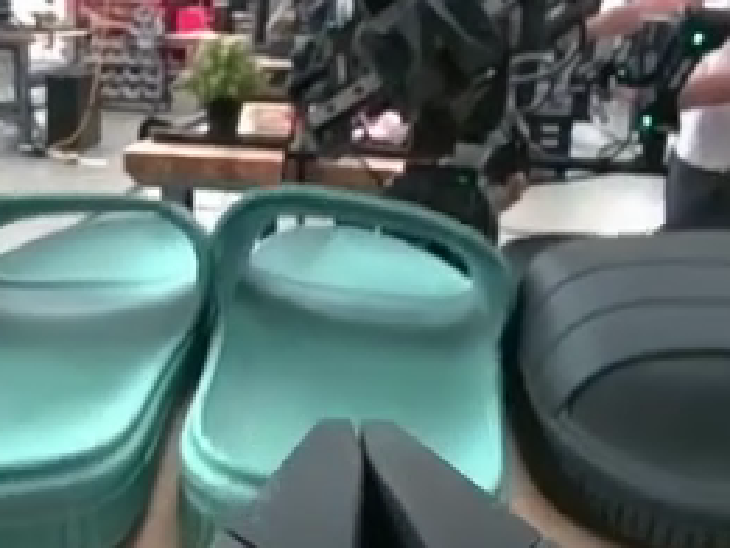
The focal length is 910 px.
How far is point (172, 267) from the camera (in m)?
0.372
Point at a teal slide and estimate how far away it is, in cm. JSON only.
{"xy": [359, 328], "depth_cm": 30.4}
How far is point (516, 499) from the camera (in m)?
0.253
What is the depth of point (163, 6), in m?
5.263
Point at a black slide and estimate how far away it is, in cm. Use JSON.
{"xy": [714, 445], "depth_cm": 23.5}
